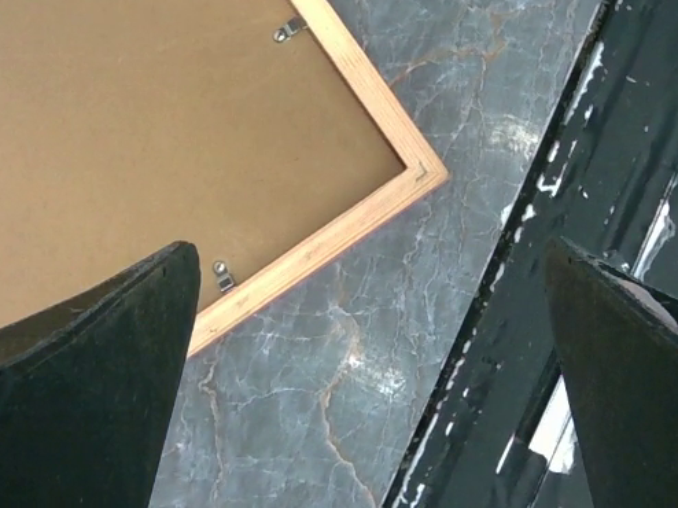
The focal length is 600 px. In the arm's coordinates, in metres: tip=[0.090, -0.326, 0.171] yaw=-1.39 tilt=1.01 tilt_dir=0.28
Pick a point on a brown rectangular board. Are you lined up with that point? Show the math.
Brown rectangular board: at (58, 113)
Where the gripper would land if lowered straight down: (420, 254)
Gap right in the picture: about -0.207 m
Gap up in the picture: about 0.082 m
Picture right, in the arm's axes = (cos(yaw), sin(yaw)) = (cos(-1.39), sin(-1.39)) = (0.180, -0.984)
Picture up, in the arm's axes = (-sin(yaw), cos(yaw)) = (0.984, 0.180)
Move = gap right * picture right + gap up * picture up = -0.207 * (0.180, -0.984) + 0.082 * (0.984, 0.180) = (0.043, 0.218) m
Target = tip + move = (0.090, -0.326) + (0.043, 0.218) = (0.133, -0.108) m
Distance to move = sqrt(0.043^2 + 0.218^2) = 0.222 m
Lined up (within 0.02 m)? 0.222 >= 0.02, so no
